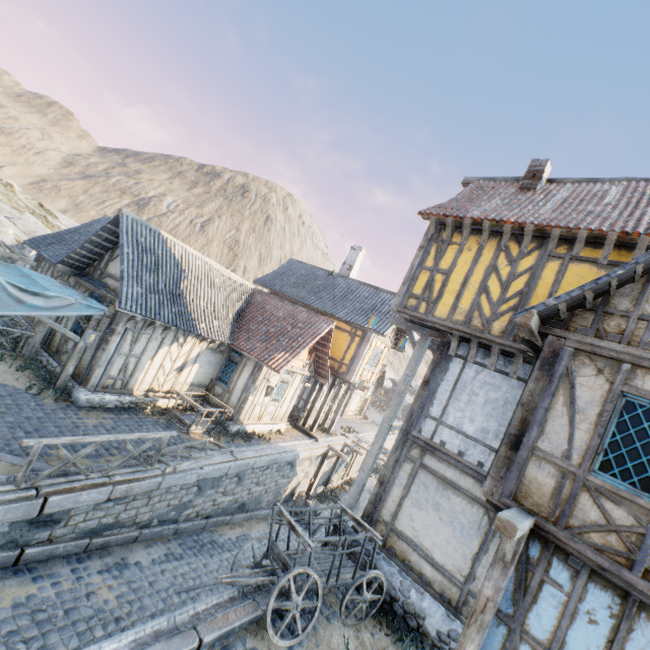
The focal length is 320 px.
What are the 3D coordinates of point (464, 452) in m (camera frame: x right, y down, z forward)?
(3.43, 3.13, 7.98)

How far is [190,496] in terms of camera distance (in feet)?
33.6

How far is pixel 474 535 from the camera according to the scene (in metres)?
7.39

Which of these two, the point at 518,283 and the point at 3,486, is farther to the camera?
the point at 518,283

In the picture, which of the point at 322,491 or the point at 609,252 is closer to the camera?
the point at 609,252

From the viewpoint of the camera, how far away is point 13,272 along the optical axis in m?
10.1

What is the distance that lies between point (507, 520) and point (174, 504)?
9.33 meters

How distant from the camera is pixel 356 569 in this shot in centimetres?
689

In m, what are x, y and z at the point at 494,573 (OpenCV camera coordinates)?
(2.55, 3.75, 4.91)

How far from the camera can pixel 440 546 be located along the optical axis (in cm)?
769

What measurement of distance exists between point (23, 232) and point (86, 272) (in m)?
15.7

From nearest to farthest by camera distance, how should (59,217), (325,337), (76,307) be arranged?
(76,307), (325,337), (59,217)

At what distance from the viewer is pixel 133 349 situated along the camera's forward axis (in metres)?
11.6

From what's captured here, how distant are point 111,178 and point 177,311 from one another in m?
85.9

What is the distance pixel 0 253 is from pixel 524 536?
759 inches

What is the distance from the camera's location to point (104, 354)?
35.6 ft

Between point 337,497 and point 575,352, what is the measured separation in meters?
18.7

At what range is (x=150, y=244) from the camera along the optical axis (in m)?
12.3

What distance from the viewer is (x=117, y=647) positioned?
4574mm

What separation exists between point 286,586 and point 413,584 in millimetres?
3305

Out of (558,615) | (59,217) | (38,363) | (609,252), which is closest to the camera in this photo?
(558,615)

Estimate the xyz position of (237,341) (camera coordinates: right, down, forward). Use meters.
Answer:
(-4.00, 0.76, 14.80)

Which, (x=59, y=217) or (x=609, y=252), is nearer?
(x=609, y=252)
